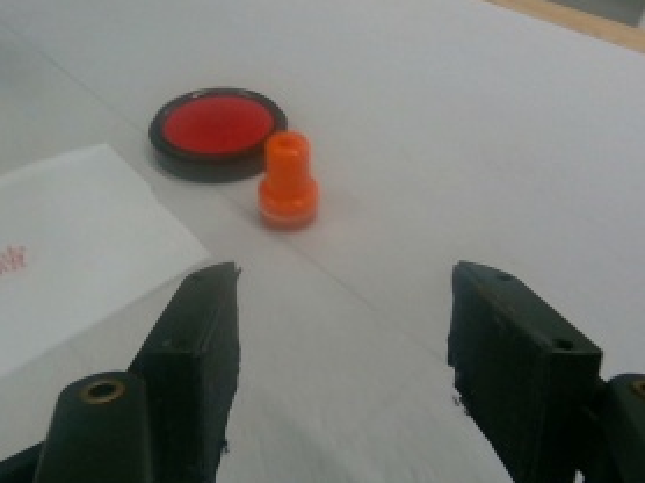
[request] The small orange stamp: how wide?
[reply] Close to 2.1 centimeters.
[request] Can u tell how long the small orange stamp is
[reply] I'd guess 4.0 centimeters.
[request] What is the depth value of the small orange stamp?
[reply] I'd say 20.4 centimeters.
